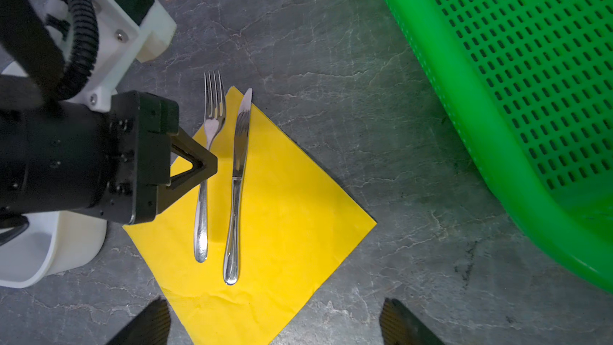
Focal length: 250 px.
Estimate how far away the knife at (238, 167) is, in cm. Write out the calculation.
True size ~ 18.3 cm
Opposite edges: (229, 284), (244, 95)
Size in the image = sqrt((244 - 229)**2 + (284 - 95)**2) = 190 px
Distance from the camera = focal length * true size / size in the image = 250 * 18.3 / 190 = 24.1 cm
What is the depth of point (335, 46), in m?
0.249
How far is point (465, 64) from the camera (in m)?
0.122
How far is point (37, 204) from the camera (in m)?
0.119
